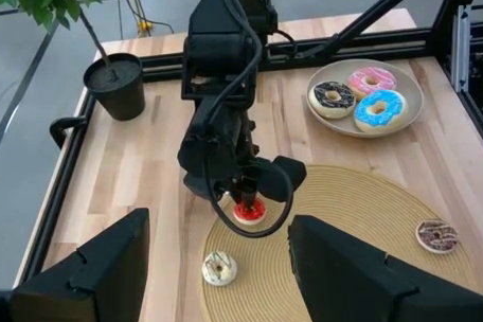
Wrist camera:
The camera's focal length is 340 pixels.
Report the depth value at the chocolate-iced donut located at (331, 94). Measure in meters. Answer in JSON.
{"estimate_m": 0.629}

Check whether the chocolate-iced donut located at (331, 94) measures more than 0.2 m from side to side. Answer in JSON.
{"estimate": false}

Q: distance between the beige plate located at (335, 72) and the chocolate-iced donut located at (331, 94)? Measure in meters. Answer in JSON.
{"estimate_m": 0.074}

